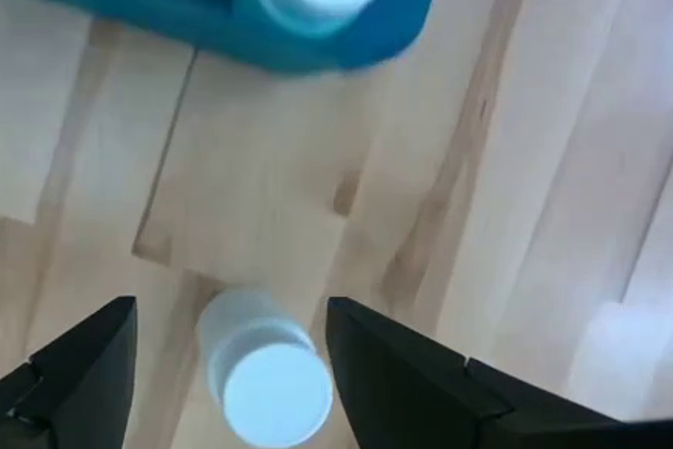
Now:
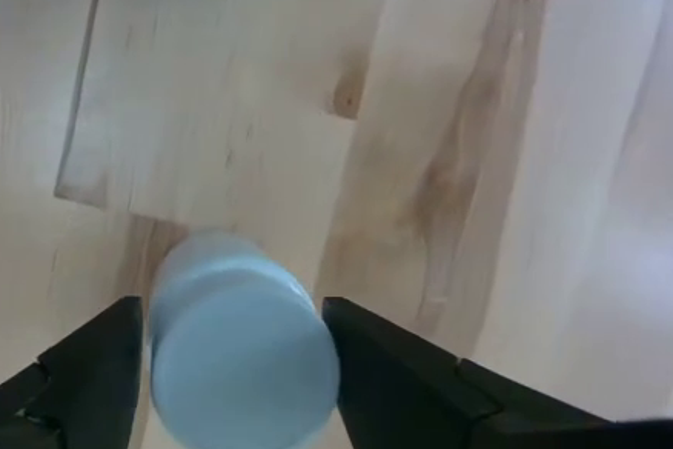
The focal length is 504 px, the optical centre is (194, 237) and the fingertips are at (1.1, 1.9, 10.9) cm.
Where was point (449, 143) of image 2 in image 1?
[410, 239]
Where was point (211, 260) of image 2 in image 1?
[240, 307]
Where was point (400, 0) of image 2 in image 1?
[385, 138]
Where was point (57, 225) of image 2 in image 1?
[131, 273]
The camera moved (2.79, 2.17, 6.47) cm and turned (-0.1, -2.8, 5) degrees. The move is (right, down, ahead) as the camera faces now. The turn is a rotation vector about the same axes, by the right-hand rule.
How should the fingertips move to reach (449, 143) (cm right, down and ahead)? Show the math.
Match in image 1: (410, 239)
Lens distortion: small
Corrected for the turn = (410, 239) rotated by (0.1, 2.8, -5) degrees = (439, 218)
Parallax in y = 218 - 143 = 75 px
Pixels from centre = 218 - 237 = -19 px
Depth = (focal length * move down - pixels from centre * move ahead) / parallax = (504 * 2.17 - (-19) * 6.47) / 75 = (1093.68 - (-122.93)) / 75 = 1216.61 / 75 = 16.2 cm
Right of the camera = (x - centre x) * depth / focal length = (449 - 194) * 16.2 / 504 = 8.2 cm
Down from the camera = (y - centre y) * depth / focal length = (143 - 237) * 16.2 / 504 = -3.0 cm
Offset = (right, down, depth) - fingertips = (8.2, -3.0, 16.2) - (1.1, 1.9, 10.9) = (7.1, -4.9, 5.3) cm
Between the fingers? no
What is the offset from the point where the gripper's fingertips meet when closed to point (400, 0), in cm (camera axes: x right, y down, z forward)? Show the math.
Match in image 1: (385, 138)
Lens distortion: small
Corrected for the turn = (385, 138) rotated by (0.1, 2.8, -5) degrees = (404, 117)
Parallax in y = 117 - 0 = 117 px
Pixels from centre = 117 - 237 = -120 px
Depth = (focal length * move down - pixels from centre * move ahead) / parallax = (504 * 2.17 - (-120) * 6.47) / 117 = (1093.68 - (-776.4)) / 117 = 1870.08 / 117 = 16.0 cm
Right of the camera = (x - centre x) * depth / focal length = (400 - 194) * 16.0 / 504 = 6.5 cm
Down from the camera = (y - centre y) * depth / focal length = (0 - 237) * 16.0 / 504 = -7.5 cm
Offset = (right, down, depth) - fingertips = (6.5, -7.5, 16.0) - (1.1, 1.9, 10.9) = (5.4, -9.4, 5.1) cm
Between the fingers? no
